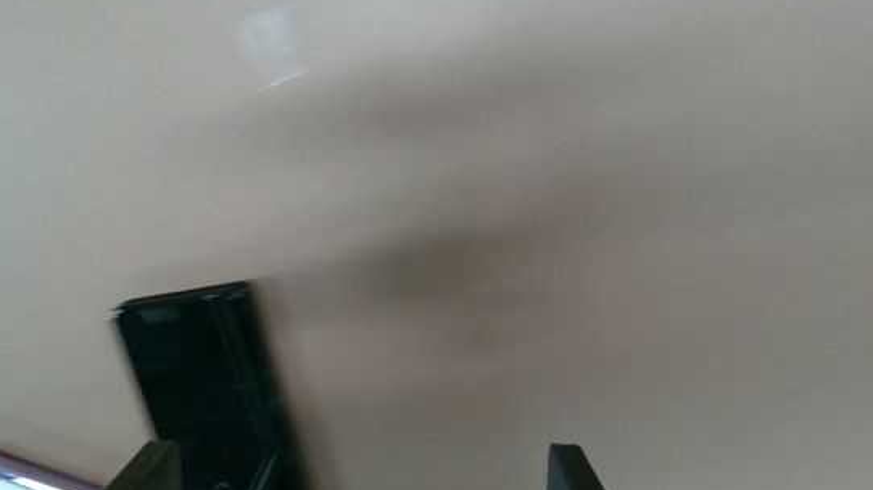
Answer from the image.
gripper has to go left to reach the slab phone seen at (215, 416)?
Yes
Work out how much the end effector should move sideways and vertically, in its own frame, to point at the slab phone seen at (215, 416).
8.8 cm to the left, then 5.3 cm down
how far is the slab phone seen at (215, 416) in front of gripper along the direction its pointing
~15.4 cm
